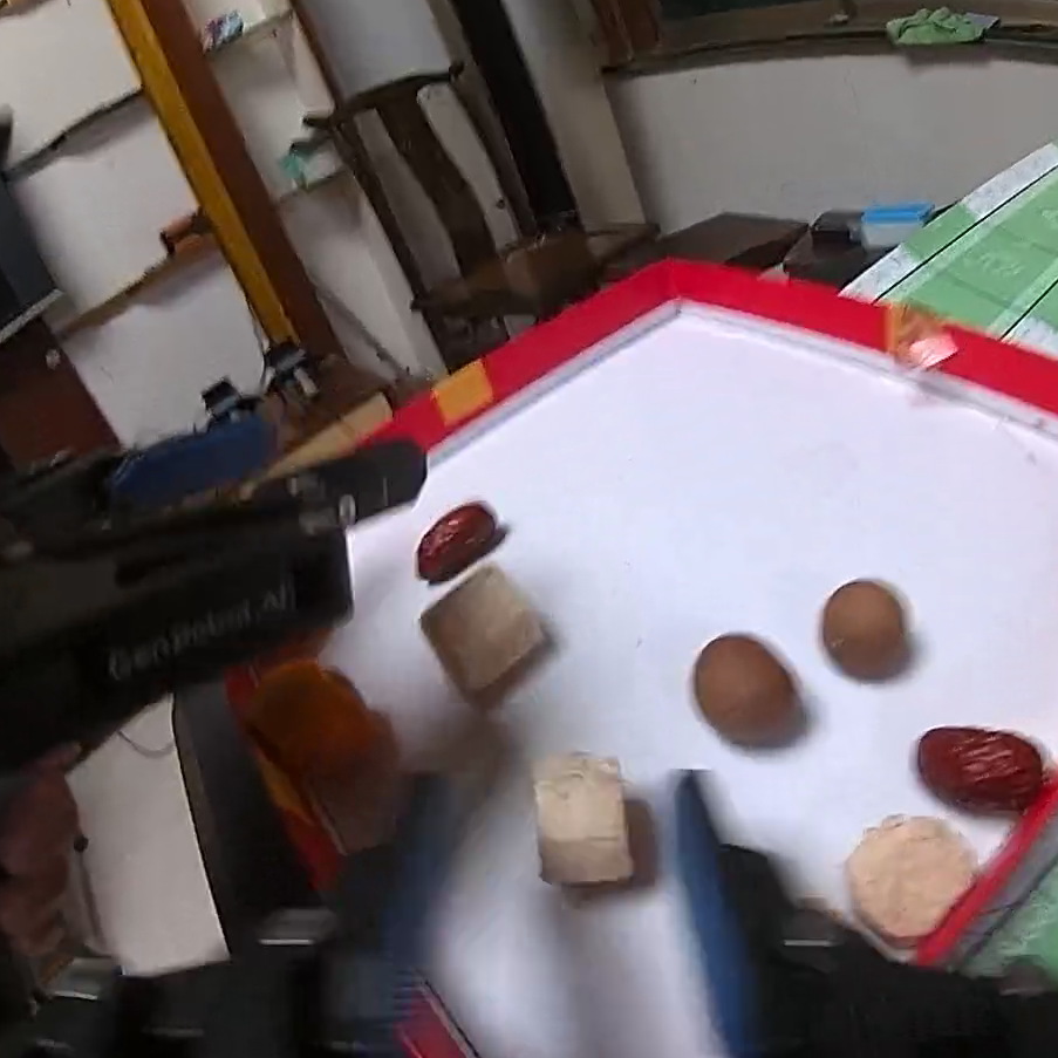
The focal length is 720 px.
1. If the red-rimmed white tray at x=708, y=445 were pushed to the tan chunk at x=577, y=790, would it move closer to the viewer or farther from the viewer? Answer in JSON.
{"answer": "closer"}
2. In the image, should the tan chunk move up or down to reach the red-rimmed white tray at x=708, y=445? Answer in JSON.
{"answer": "up"}
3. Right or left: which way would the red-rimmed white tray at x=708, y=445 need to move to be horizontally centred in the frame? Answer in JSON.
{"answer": "left"}
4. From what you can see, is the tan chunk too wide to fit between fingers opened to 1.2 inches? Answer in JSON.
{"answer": false}
